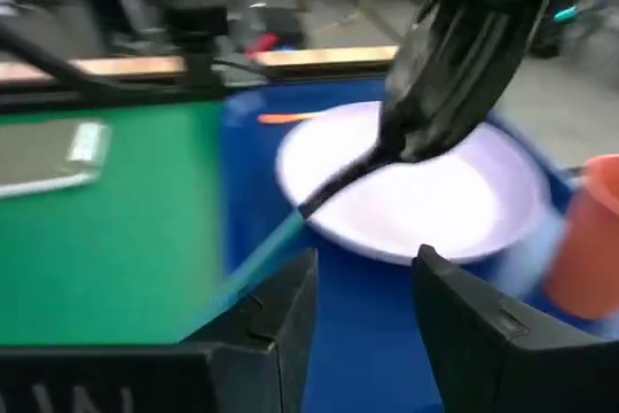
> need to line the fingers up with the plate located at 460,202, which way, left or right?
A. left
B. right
B. right
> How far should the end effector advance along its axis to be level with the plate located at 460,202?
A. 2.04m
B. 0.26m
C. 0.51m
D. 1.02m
B. 0.26m
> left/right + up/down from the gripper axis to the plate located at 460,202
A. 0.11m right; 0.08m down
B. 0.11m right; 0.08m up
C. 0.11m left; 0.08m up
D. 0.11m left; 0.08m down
A. 0.11m right; 0.08m down
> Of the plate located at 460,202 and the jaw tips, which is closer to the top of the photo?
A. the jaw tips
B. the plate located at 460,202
B. the plate located at 460,202
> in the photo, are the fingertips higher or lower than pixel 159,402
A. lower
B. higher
B. higher
